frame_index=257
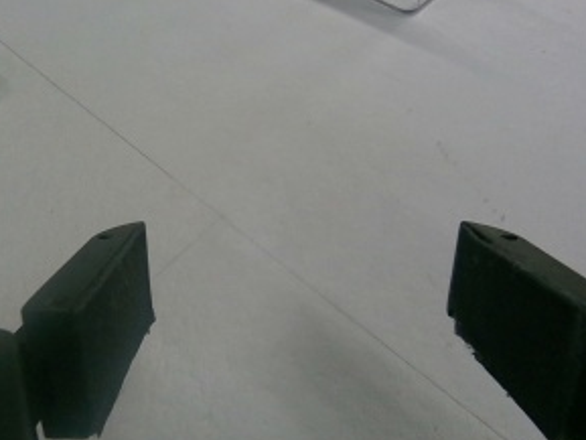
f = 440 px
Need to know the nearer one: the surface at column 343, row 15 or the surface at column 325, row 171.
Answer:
The surface at column 325, row 171
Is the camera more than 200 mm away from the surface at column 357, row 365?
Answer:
Nope
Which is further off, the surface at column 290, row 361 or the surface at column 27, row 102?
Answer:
The surface at column 27, row 102
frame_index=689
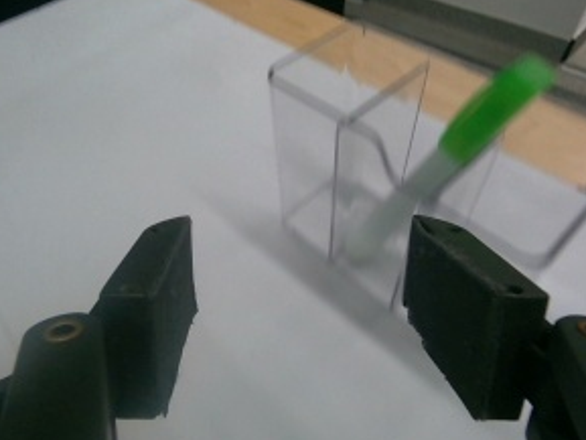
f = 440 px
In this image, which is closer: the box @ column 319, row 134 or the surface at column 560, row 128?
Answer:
The box @ column 319, row 134
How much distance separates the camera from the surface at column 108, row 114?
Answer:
343 mm
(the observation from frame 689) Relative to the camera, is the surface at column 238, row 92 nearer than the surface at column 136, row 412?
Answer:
Nope
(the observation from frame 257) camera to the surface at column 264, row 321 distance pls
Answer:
153 mm
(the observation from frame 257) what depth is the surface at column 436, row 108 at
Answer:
209 mm
